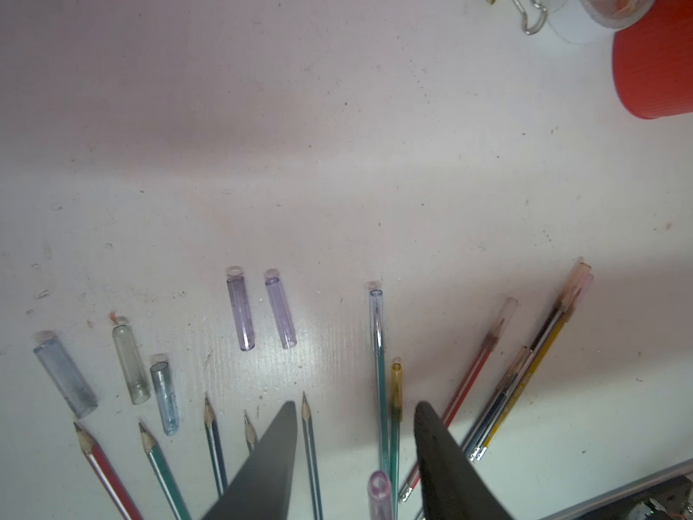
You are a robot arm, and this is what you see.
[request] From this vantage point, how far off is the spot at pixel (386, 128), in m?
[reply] ~0.195 meters
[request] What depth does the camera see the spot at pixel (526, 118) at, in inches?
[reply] ~8.6 inches
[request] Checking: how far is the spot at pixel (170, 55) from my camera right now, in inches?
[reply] ~6.2 inches
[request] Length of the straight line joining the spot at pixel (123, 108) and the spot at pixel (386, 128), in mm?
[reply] ~152 millimeters
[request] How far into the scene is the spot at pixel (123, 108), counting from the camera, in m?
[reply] ~0.159 meters
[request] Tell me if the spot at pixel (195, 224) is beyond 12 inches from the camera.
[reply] nope
